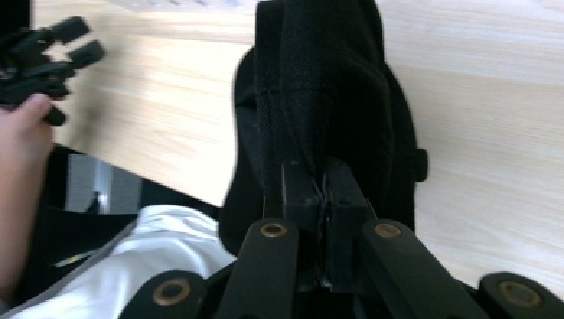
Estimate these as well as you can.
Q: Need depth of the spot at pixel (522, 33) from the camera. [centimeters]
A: approx. 23.5 cm
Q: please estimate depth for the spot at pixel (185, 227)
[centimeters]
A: approx. 48.6 cm
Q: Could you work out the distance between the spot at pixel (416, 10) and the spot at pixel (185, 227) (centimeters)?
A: approx. 41.5 cm
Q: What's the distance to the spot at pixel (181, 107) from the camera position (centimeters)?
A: approx. 39.8 cm
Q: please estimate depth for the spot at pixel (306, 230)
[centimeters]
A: approx. 8.2 cm
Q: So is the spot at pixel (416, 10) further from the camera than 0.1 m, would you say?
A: yes
